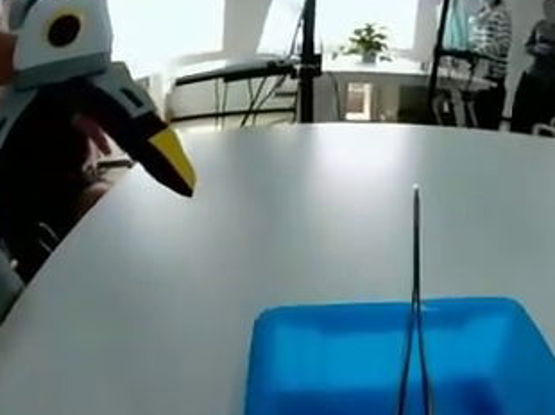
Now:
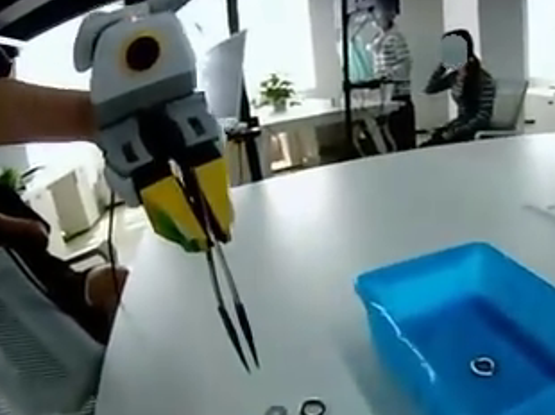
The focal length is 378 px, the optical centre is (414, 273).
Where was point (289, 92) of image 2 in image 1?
[381, 45]
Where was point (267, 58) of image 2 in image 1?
[365, 8]
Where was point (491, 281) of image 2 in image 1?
[510, 366]
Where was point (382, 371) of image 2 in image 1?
out of view
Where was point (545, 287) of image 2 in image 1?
out of view
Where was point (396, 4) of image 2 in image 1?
out of view
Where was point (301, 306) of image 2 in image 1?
[230, 309]
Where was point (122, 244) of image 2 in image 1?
hidden
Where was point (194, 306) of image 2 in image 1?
[125, 265]
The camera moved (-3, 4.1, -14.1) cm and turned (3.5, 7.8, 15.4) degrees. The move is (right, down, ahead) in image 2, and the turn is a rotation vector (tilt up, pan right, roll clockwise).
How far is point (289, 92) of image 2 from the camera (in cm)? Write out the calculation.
Match in image 1: (381, 45)
Lens distortion: too large to triangulate
Depth ~ 283.7 cm
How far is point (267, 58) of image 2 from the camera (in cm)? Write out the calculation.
Match in image 1: (365, 8)
Lens distortion: too large to triangulate
Depth ~ 334.9 cm
